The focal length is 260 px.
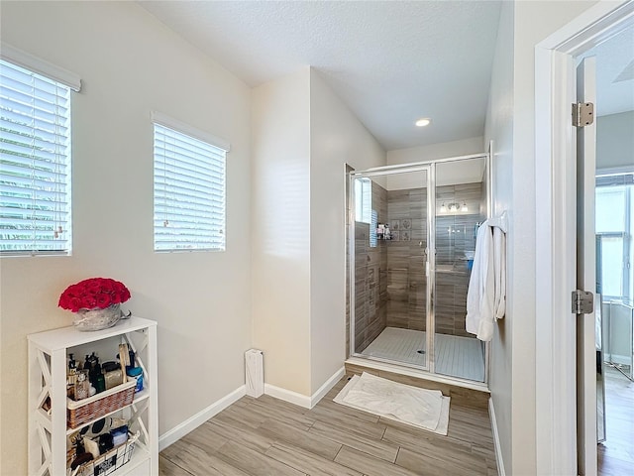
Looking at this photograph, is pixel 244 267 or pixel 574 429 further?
pixel 244 267

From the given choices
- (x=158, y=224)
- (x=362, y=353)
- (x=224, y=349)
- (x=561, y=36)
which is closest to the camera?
(x=561, y=36)

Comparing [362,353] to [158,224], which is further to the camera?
[362,353]

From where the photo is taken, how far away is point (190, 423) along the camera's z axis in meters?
1.92

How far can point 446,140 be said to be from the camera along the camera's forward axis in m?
3.90

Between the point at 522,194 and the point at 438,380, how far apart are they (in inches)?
75.6

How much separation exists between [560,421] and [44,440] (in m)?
2.22

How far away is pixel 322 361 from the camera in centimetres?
238

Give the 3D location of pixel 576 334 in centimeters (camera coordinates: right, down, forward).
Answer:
(111, 41, 113)

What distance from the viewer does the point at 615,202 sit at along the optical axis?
2945mm

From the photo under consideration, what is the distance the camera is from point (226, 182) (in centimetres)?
225

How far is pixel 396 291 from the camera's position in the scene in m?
3.58

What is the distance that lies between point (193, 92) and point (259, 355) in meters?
2.20

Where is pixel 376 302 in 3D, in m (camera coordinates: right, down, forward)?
(0.78, 0.85, 3.46)

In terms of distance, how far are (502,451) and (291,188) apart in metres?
2.21

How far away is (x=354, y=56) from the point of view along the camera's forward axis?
2.10 meters

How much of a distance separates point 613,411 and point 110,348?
370 centimetres

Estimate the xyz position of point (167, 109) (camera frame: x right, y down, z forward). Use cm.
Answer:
(-102, -88, 181)

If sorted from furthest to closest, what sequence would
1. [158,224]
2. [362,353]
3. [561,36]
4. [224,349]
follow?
[362,353], [224,349], [158,224], [561,36]

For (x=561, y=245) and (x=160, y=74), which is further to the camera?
(x=160, y=74)

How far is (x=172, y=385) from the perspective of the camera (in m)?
1.82

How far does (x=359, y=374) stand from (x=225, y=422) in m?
1.31

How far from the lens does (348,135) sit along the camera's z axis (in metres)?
2.96
